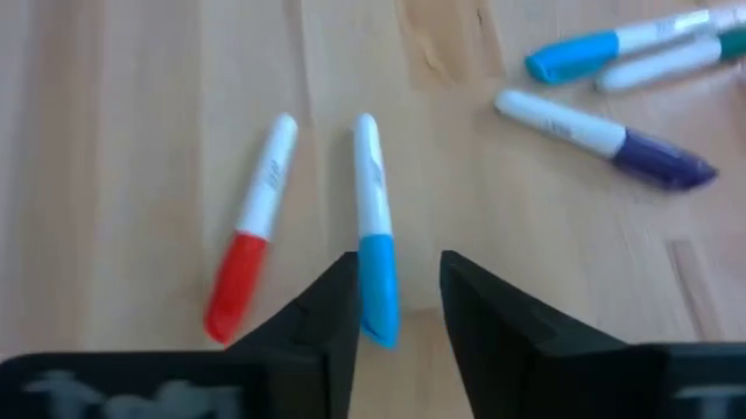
nearest to gripper (the red-capped marker at pixel (x=248, y=233) | the blue-capped marker at pixel (x=373, y=227)): the blue-capped marker
lateral and vertical TCP move to the purple-capped marker at pixel (x=612, y=139): 8.4 cm right / 2.9 cm up
the purple-capped marker at pixel (x=612, y=139) forward separation from the gripper tips along the tool axis: 5.1 cm
